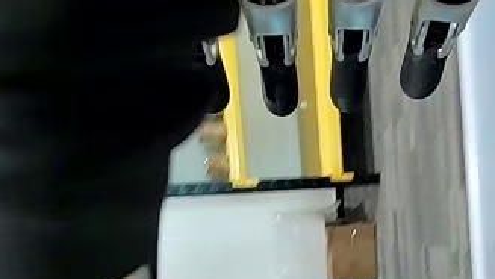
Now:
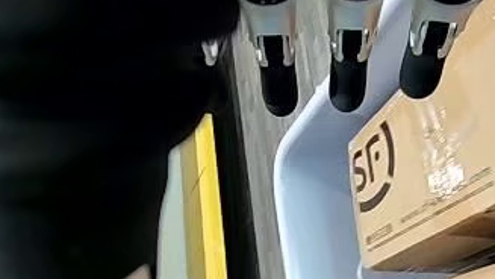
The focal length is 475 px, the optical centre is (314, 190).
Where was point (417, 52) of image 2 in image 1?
out of view
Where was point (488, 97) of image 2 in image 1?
out of view
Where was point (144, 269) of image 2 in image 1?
on the gripper
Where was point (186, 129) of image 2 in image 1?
on the gripper
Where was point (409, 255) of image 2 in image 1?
out of view
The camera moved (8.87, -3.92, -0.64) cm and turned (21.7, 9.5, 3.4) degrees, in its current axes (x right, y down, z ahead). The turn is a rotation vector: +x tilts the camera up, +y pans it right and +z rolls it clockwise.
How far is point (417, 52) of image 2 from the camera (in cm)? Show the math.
Same point in image 1: out of view, so can't triangulate
Depth ≈ 15.1 cm
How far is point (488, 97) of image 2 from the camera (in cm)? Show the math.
Same point in image 1: out of view, so can't triangulate
Depth ≈ 31.1 cm
